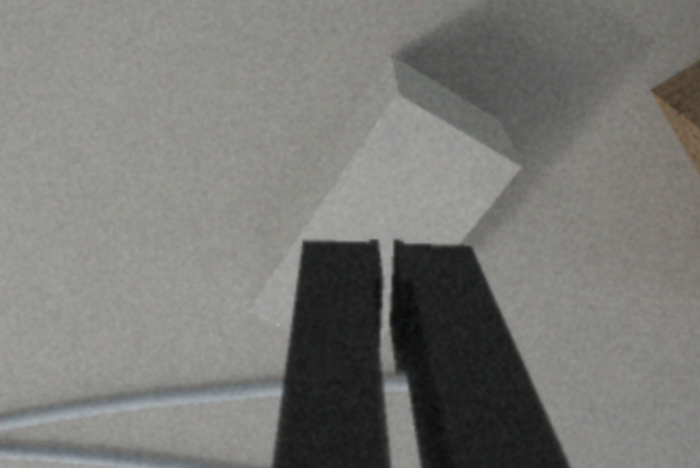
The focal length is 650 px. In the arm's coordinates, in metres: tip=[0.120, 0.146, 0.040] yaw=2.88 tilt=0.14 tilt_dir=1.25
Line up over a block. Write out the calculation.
Block: pixel (392, 183)
Spot straight below the gripper: (373, 149)
Gap right in the picture ≈ 0.006 m
Gap up in the picture ≈ -0.010 m
Picture right, in the arm's axes = (cos(yaw), sin(yaw)) = (cos(2.88), sin(2.88)) = (-0.966, 0.259)
Picture up, in the arm's axes = (-sin(yaw), cos(yaw)) = (-0.259, -0.966)
Move = gap right * picture right + gap up * picture up = 0.006 * (-0.966, 0.259) + (-0.010) * (-0.259, -0.966) = (-0.003, 0.011) m
Target = tip + move = (0.120, 0.146) + (-0.003, 0.011) = (0.117, 0.157) m
Length of the move = sqrt((-0.003)^2 + 0.011^2) = 0.011 m
Lined up before the move (within 0.02 m)? 0.011 < 0.02, so yes
